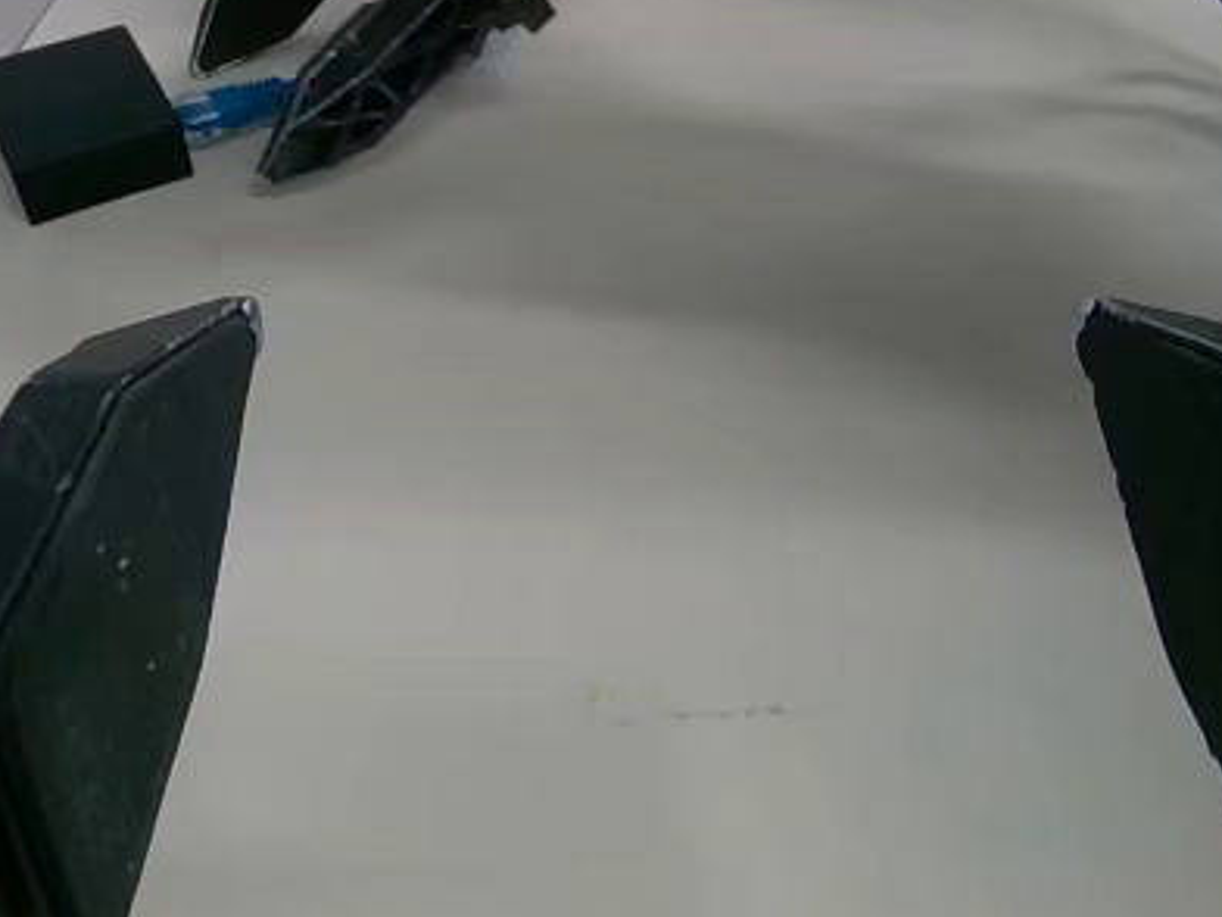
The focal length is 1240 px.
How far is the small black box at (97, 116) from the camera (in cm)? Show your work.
Physical size ≈ 4.2 cm
Edge pixels: (2, 146), (162, 96)
Size in pixels = √((162 - 2)² + (146 - 96)²) = 168 px
Distance = focal length · physical size / size in pixels = 1240 · 4.2 / 168 = 31.0 cm
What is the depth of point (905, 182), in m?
0.323
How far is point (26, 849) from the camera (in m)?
0.064
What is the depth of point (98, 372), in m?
0.078
